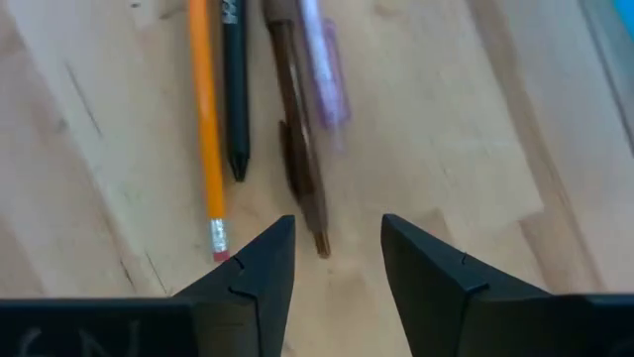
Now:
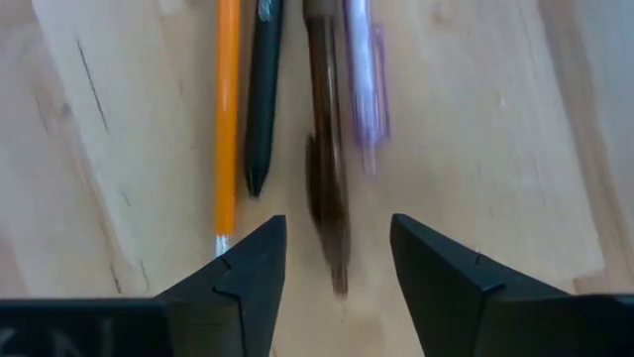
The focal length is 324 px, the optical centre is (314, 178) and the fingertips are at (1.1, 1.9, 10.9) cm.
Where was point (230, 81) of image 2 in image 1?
[206, 84]
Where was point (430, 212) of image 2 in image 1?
[392, 179]
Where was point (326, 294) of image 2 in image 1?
[312, 258]
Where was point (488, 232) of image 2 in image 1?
[445, 194]
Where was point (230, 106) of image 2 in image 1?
[209, 105]
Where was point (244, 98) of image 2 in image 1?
[220, 97]
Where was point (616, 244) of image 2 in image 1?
[552, 189]
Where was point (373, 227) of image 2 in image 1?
[345, 195]
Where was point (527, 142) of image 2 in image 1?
[468, 111]
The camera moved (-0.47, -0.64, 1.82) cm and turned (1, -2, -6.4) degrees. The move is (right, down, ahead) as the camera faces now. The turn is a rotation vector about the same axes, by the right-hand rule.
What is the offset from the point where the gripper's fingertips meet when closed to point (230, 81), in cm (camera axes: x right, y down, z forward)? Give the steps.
Same point in image 1: (206, 84)
Lens distortion: small
With the camera's turn undone = (206, 84) rotated by (-1, 2, 6.4) degrees = (230, 80)
Shift in y = 80 − 81 = -1 px, too small to triangulate
Depth by eye ≈ 11.3 cm
Right of the camera = (x − centre x) × depth / focal length = (230 − 314) × 11.3 / 324 = -2.9 cm
Down from the camera = (y − centre y) × depth / focal length = (81 − 178) × 11.3 / 324 = -3.4 cm
From the fingertips = (right, down, depth) − fingertips = (-2.9, -3.4, 11.3) − (1.1, 1.9, 10.9) = (-4.0, -5.3, 0.4) cm
Is that point where the fingertips would close? no
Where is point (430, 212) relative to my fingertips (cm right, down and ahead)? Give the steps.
Same point in image 1: (392, 179)
Lens distortion: small
With the camera's turn undone = (392, 179) rotated by (-1, 2, 6.4) degrees = (403, 194)
Shift in x = 403 − 430 = -27 px
Pixels from centre = 403 − 314 = 89 px
Depth = (focal length × move right − pixels from centre × move ahead) / shift = (324 × (-0.47) − 89 × 1.82) / (-27) = (-152.28 − 161.98) / (-27) = -314.26 / (-27) = 11.6 cm
Right of the camera = (x − centre x) × depth / focal length = (430 − 314) × 11.6 / 324 = 4.2 cm
Down from the camera = (y − centre y) × depth / focal length = (212 − 178) × 11.6 / 324 = 1.2 cm
From the fingertips = (right, down, depth) − fingertips = (4.2, 1.2, 11.6) − (1.1, 1.9, 10.9) = (3.1, -0.7, 0.7) cm
Is that point where the fingertips would close? maybe
